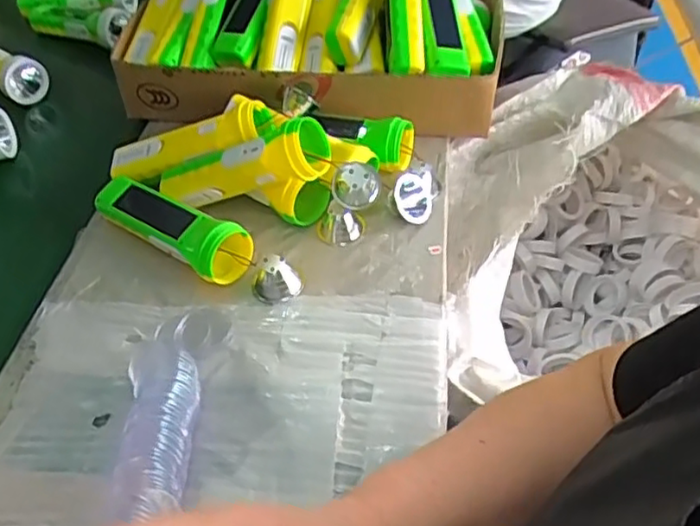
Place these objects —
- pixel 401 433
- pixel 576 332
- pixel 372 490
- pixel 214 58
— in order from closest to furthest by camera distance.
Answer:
pixel 372 490 < pixel 401 433 < pixel 214 58 < pixel 576 332

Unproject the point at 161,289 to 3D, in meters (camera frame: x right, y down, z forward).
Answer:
(-0.151, 0.021, 0.517)

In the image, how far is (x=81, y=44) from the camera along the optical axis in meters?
0.703

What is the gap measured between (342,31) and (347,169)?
0.114m

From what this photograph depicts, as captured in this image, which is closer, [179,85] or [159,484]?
[159,484]

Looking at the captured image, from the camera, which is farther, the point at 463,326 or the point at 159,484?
the point at 463,326

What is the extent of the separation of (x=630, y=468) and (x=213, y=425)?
0.924 ft

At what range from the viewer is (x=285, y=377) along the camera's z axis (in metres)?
0.471

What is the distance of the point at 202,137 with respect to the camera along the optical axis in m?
0.534

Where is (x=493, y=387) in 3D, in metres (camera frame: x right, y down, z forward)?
(0.125, 0.109, 0.566)

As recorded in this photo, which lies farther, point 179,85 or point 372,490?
point 179,85

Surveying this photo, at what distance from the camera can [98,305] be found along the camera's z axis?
0.506 meters

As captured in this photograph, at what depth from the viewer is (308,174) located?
1.621 feet

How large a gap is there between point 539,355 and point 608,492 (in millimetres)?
498

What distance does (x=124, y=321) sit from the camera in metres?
0.498

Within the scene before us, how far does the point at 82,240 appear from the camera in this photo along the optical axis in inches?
21.50

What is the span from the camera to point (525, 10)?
2.800 feet

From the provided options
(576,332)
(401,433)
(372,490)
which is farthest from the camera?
(576,332)

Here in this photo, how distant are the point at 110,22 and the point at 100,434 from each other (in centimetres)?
42.9

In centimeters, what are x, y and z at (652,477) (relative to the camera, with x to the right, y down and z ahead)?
(11.2, 7.9, 24.0)

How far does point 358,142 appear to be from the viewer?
1.870 feet

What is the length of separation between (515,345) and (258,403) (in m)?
0.390

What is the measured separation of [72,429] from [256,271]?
0.172 m
